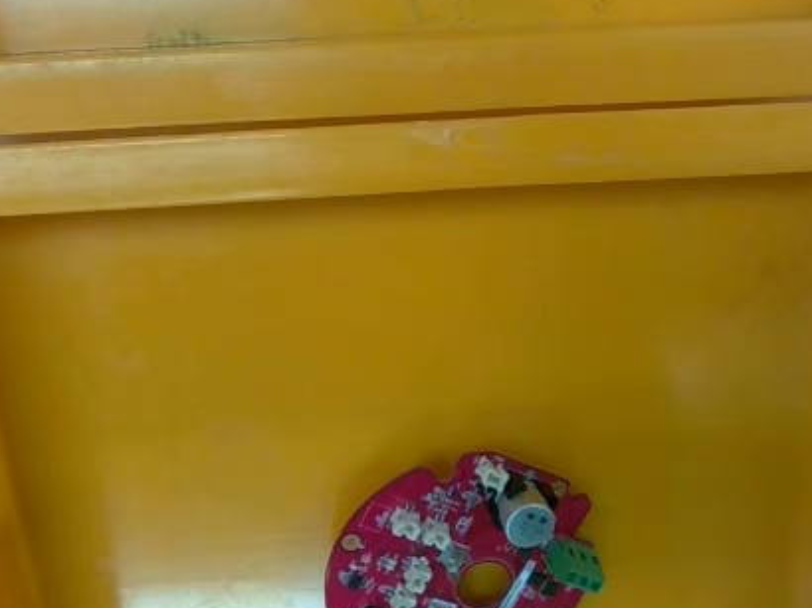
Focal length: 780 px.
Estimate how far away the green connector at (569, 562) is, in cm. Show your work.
Physical size ≈ 2.0 cm
Edges: (546, 555), (603, 572)
Size in pixels = √((603 − 546)² + (572 − 555)²) = 59 px
Distance from the camera = focal length × physical size / size in pixels = 780 × 2.0 / 59 = 26.4 cm
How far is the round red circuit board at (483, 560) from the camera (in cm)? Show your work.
Physical size ≈ 8.6 cm
Edges: (324, 602), (574, 537)
Size in pixels = √((574 − 324)² + (602 − 537)²) = 258 px
Distance from the camera = focal length × physical size / size in pixels = 780 × 8.6 / 258 = 26.0 cm
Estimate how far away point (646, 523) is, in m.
0.267
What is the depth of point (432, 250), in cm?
23.7
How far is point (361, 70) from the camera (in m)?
0.161
